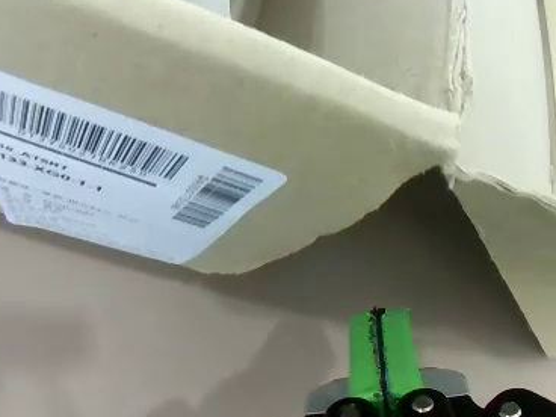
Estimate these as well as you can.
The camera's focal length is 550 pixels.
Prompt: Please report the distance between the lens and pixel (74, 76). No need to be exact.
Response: Approx. 6 cm

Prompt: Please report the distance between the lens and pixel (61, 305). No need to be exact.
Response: Approx. 16 cm

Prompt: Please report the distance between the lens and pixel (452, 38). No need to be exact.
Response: Approx. 8 cm

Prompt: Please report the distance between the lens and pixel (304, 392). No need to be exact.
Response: Approx. 18 cm

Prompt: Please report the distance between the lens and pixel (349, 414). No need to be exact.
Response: Approx. 11 cm

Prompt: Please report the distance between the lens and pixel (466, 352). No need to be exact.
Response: Approx. 22 cm

